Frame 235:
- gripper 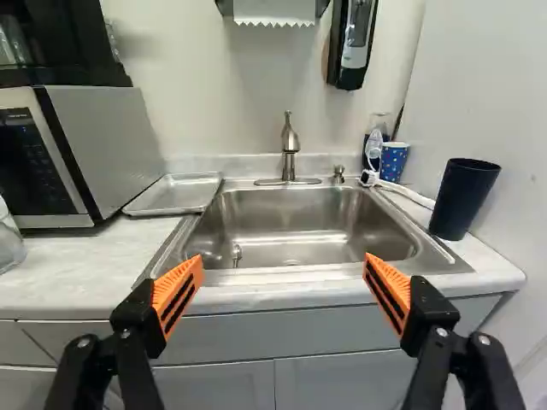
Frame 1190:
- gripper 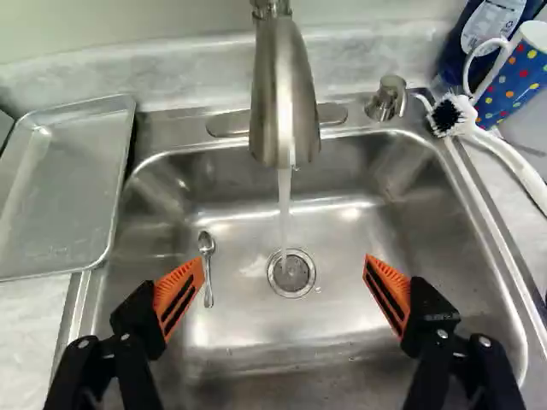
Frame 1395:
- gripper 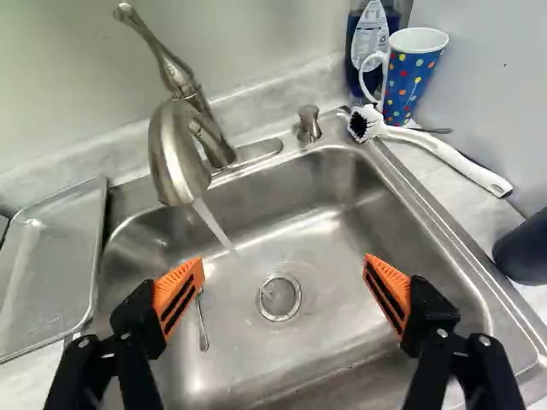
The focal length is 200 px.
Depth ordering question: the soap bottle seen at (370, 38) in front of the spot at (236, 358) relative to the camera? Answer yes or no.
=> Yes.
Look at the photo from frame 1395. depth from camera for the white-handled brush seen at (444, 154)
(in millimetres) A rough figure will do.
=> Measured from the camera, the white-handled brush seen at (444, 154) is 354 millimetres away.
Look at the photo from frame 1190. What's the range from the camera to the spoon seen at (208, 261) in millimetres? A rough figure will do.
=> The spoon seen at (208, 261) lies at roughly 490 millimetres from the camera.
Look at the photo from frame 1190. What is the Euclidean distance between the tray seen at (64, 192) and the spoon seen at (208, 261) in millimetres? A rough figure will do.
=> The vector from the tray seen at (64, 192) to the spoon seen at (208, 261) has a length of 286 millimetres.
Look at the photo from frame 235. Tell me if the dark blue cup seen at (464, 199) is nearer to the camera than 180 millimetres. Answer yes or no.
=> No.
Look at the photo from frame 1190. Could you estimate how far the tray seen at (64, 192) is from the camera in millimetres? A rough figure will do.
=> The range from the camera to the tray seen at (64, 192) is 321 millimetres.
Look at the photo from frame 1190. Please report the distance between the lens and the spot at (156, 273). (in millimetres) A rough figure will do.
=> The photo places the spot at (156, 273) at a depth of 386 millimetres.
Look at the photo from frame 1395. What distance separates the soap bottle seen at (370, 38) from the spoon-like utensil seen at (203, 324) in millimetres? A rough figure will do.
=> The segment joining the soap bottle seen at (370, 38) and the spoon-like utensil seen at (203, 324) has a length of 686 millimetres.
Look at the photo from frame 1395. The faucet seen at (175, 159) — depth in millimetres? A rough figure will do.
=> From the look of it, the faucet seen at (175, 159) is 180 millimetres from the camera.
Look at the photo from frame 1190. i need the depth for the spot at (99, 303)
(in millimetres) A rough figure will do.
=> The z-distance from the camera to the spot at (99, 303) is 265 millimetres.
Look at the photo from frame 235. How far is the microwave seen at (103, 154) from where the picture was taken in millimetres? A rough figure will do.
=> From the lens, the microwave seen at (103, 154) is about 507 millimetres away.
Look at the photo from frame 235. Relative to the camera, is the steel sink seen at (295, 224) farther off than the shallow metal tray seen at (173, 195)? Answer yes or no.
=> Yes.
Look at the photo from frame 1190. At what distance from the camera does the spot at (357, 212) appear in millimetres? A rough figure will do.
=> The camera depth at the spot at (357, 212) is 521 millimetres.
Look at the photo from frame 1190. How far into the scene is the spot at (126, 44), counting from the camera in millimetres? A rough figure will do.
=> In camera coordinates, the spot at (126, 44) has a depth of 325 millimetres.
